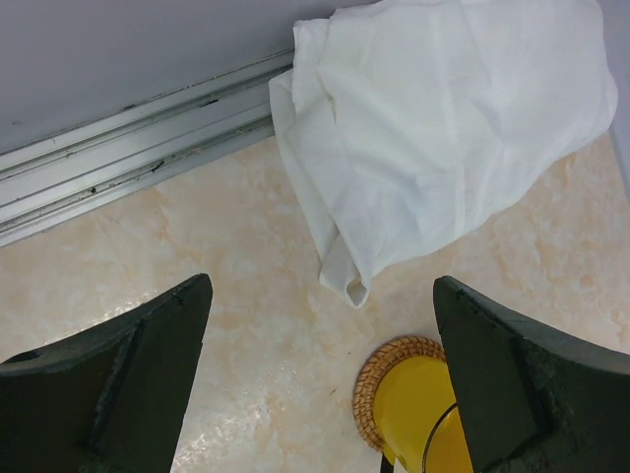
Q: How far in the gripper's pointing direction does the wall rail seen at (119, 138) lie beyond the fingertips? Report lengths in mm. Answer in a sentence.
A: For the fingertips to be even with the wall rail seen at (119, 138), the arm must advance 150mm.
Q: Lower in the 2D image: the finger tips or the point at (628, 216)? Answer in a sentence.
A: In the 2D image, the finger tips appear lower than the point at (628, 216).
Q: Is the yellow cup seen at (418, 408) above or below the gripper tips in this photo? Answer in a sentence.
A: In the photo, the yellow cup seen at (418, 408) is below the gripper tips.
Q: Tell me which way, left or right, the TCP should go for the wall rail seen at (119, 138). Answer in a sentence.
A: To center on the wall rail seen at (119, 138), the arm must translate left.
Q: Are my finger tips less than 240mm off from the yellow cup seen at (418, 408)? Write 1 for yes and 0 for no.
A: 1
